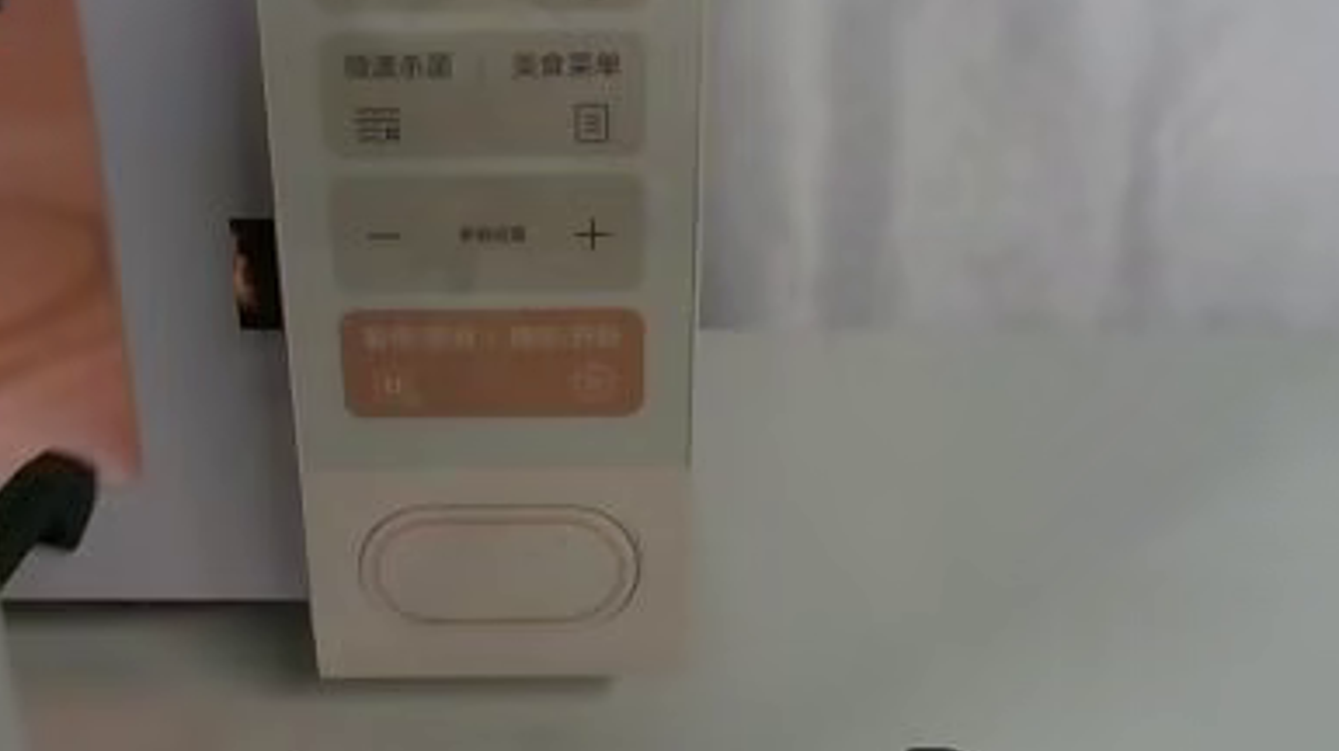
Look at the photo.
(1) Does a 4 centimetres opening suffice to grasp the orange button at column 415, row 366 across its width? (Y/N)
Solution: Y
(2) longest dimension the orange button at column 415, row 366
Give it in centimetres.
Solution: Best guess, 5.8 centimetres.
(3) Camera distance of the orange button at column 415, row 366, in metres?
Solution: Depth: 0.267 metres.
